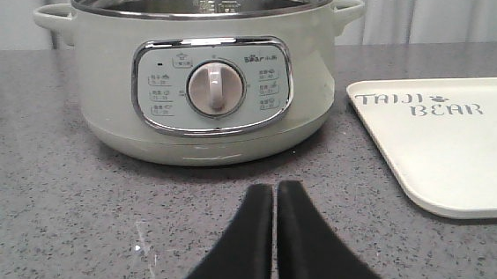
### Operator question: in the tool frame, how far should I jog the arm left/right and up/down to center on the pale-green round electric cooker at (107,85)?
left by 124 millimeters and down by 42 millimeters

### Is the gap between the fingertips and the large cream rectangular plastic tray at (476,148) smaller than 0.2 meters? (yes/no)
no

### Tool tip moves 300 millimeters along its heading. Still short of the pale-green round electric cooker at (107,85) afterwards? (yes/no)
no

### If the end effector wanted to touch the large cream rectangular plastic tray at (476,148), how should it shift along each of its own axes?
right by 189 millimeters, down by 114 millimeters and forward by 250 millimeters

